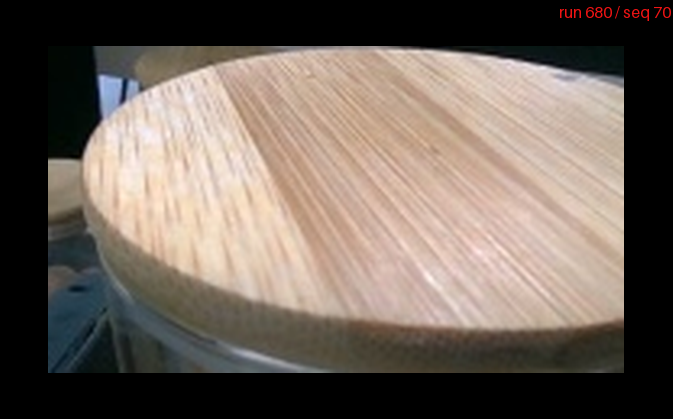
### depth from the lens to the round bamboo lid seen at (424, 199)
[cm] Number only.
5.8

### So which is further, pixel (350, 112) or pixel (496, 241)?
pixel (350, 112)

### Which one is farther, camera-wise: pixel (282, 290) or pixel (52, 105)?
pixel (52, 105)

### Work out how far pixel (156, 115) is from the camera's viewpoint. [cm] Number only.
7.0

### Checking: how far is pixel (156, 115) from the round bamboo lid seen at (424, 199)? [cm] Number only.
2.9

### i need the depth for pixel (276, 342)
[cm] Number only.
4.6

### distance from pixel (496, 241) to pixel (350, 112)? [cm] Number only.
2.7

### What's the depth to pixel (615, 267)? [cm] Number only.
5.1

